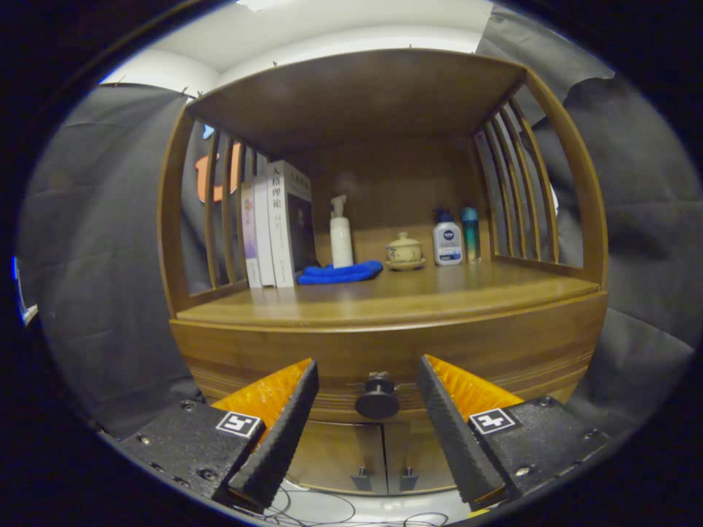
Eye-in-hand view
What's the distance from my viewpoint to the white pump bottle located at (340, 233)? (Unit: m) 0.497
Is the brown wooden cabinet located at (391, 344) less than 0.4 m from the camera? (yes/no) yes
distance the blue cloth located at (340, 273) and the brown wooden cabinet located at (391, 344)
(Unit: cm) 24.2
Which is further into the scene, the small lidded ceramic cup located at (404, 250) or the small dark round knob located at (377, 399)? small lidded ceramic cup
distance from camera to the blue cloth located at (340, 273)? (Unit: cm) 41.7
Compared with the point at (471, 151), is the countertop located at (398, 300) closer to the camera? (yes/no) yes
